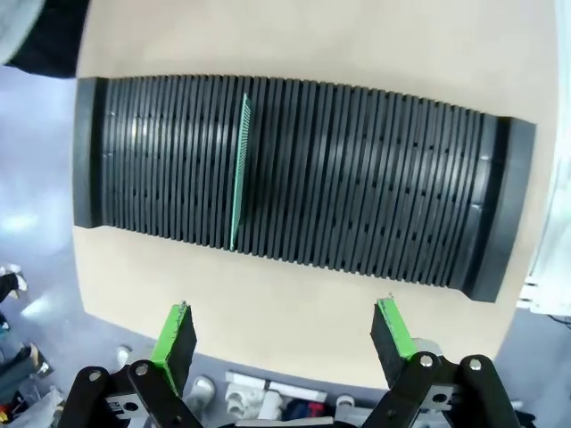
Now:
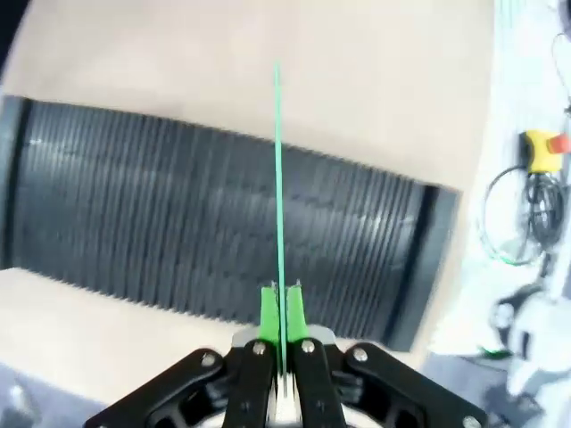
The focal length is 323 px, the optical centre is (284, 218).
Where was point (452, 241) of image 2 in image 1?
[536, 182]
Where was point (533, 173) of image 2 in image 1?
out of view
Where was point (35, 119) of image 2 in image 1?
[111, 92]
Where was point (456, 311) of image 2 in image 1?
[548, 267]
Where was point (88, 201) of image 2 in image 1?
[169, 159]
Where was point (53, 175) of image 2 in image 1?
[134, 139]
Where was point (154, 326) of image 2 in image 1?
[236, 272]
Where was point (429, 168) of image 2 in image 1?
[504, 103]
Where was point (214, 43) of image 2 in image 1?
[269, 1]
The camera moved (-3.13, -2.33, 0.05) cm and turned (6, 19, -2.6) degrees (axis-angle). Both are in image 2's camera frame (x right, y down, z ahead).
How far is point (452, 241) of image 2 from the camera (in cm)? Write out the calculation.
Match in image 1: (536, 182)
Lens distortion: too large to triangulate
Estimated depth ≈ 35.5 cm
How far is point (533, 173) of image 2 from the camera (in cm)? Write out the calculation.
Match in image 1: out of view, so can't triangulate
Estimated depth ≈ 50.5 cm
